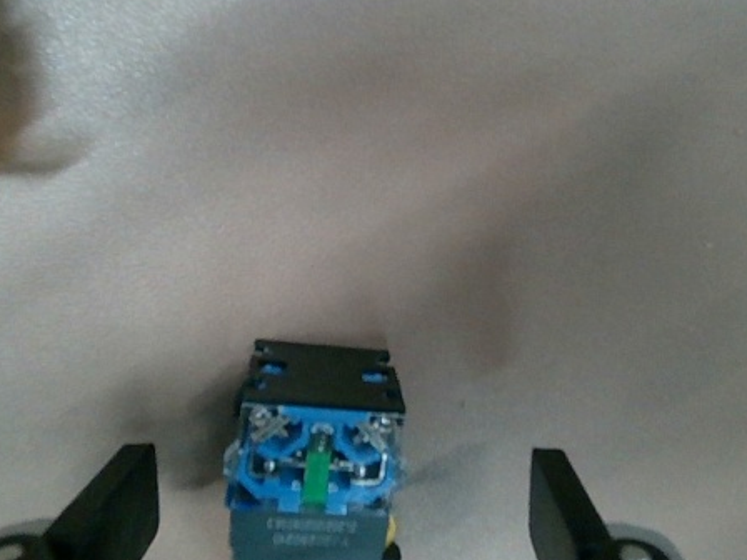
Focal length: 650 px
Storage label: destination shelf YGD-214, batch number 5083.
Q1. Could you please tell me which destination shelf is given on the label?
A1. The destination shelf is YGD-214.

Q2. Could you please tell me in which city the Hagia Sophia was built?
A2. Constantinople (now Istanbul)

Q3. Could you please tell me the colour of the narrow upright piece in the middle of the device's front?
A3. Green

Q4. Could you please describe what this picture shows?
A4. A small blue, black and grey electrical component with a green centre piece sits on a pale surface, with two black gripper fingers at the lower edges.

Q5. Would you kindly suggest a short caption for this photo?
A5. Electrical component between gripper fingers

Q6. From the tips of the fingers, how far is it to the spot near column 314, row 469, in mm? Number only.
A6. 37

